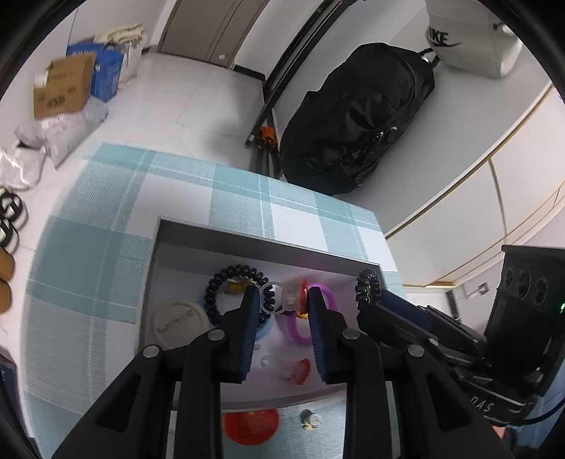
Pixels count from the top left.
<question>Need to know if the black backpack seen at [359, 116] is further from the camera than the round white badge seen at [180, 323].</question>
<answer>Yes.</answer>
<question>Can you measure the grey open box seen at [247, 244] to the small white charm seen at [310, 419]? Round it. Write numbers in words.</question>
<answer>Six inches.</answer>
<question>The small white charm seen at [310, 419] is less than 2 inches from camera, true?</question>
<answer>No.</answer>
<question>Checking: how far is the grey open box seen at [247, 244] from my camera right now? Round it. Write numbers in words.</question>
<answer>Five inches.</answer>
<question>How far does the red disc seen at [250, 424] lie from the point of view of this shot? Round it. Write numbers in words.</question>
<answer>Four inches.</answer>
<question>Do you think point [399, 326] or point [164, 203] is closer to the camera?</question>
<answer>Point [399, 326].</answer>
